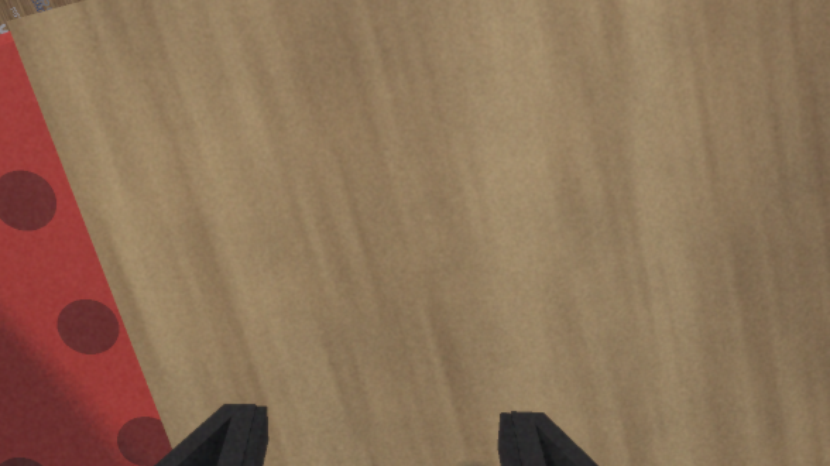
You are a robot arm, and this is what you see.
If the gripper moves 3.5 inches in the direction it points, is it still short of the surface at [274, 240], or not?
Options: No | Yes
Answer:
No
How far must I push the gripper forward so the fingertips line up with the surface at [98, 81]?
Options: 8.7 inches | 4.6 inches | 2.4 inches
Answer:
2.4 inches
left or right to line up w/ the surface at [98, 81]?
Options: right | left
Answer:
left
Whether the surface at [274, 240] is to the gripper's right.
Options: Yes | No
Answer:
No
